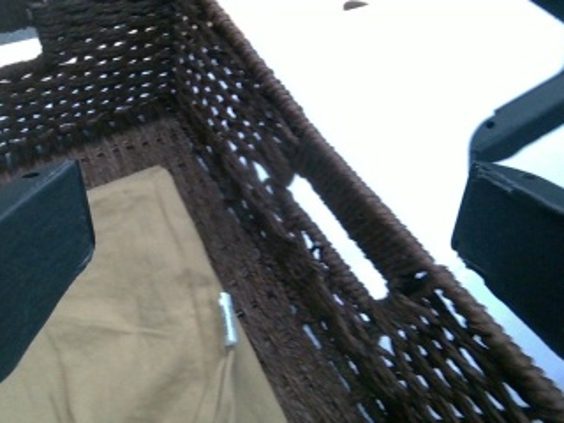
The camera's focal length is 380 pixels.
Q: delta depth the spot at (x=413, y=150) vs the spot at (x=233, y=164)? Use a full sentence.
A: The camera's distance to the spot at (x=413, y=150) is greater than its distance to the spot at (x=233, y=164) by 11.4 cm.
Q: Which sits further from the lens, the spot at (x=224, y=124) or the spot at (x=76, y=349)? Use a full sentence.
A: Of the spot at (x=76, y=349) and the spot at (x=224, y=124), the one farther from the camera is the spot at (x=224, y=124).
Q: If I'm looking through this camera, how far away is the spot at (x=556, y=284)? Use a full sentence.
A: Looking through the camera, the spot at (x=556, y=284) is about 6.7 cm away.
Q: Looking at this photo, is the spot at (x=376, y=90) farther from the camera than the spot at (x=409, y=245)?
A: yes
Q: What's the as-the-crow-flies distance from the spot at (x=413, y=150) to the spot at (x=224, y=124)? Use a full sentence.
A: The straight-line distance between the spot at (x=413, y=150) and the spot at (x=224, y=124) is 19.6 cm.
